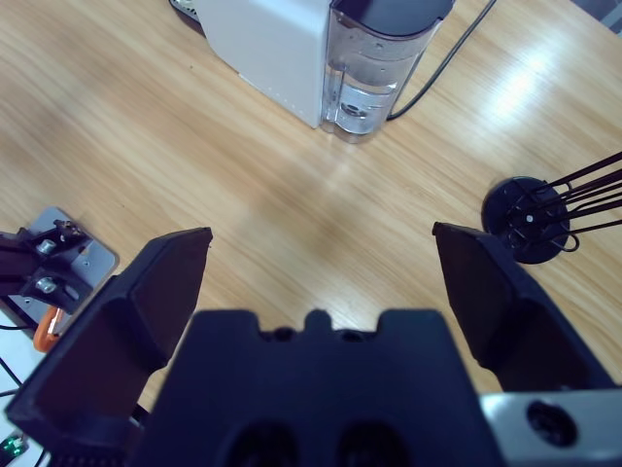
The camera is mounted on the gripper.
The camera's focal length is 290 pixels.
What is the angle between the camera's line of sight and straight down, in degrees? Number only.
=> 10
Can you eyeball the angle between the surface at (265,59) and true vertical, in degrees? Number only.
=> 0
